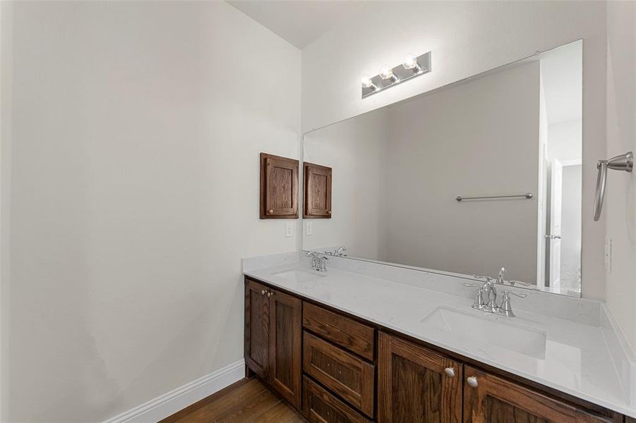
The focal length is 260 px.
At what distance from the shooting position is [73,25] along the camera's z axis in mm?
1268

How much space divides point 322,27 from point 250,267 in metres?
1.98

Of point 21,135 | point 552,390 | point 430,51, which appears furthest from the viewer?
point 430,51

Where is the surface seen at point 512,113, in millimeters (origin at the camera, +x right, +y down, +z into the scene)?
(943, -477, 1247)

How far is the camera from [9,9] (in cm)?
112

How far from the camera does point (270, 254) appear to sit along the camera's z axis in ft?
6.90

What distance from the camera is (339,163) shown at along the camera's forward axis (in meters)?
2.08

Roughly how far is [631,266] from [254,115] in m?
2.06

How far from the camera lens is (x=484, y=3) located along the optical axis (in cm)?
131

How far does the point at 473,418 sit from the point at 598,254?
81cm

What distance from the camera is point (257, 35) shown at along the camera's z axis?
6.63 feet

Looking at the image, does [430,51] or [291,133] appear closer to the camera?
[430,51]

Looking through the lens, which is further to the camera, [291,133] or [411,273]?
[291,133]

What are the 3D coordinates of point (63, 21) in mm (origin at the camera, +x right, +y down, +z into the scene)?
(-1229, -917, 1242)

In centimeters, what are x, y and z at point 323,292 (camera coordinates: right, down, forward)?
(3, 46, 146)

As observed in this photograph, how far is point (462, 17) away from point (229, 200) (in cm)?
178

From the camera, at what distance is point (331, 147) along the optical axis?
2117 millimetres

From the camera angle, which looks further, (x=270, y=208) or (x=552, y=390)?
(x=270, y=208)

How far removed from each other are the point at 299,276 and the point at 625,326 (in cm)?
164

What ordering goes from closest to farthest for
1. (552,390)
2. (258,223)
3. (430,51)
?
(552,390)
(430,51)
(258,223)

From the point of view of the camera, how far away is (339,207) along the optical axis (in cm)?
206

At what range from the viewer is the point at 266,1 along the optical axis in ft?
5.92

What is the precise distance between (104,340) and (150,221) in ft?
2.15
